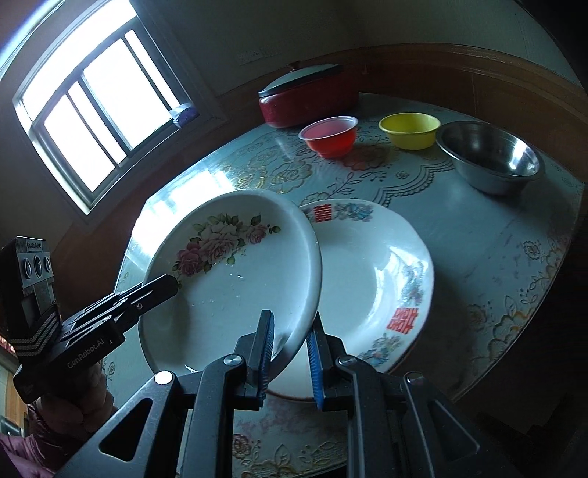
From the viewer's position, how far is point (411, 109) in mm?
429

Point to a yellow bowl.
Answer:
(410, 131)

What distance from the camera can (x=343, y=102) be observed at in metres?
0.517

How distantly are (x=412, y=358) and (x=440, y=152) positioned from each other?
32.6cm

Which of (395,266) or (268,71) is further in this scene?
(268,71)

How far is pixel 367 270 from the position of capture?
0.204 meters

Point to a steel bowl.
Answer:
[491, 158]

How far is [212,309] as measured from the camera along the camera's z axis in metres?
0.163

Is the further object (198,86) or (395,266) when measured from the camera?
(198,86)

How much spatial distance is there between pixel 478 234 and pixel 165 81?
1642 mm

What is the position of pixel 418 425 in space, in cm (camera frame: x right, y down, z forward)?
(3.8, 4.9, 4.4)

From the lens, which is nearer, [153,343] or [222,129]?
[153,343]

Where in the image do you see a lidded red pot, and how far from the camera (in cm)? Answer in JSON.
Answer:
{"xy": [307, 97], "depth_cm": 50.0}

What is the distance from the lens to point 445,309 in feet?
0.522

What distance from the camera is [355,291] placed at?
199mm

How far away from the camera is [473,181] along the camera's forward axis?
203 millimetres

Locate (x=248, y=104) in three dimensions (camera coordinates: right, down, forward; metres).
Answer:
(-0.250, -0.940, 1.154)

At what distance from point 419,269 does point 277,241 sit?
0.360 ft

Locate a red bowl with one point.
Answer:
[329,136]

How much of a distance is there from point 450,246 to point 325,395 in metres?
0.207

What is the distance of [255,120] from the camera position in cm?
122.8
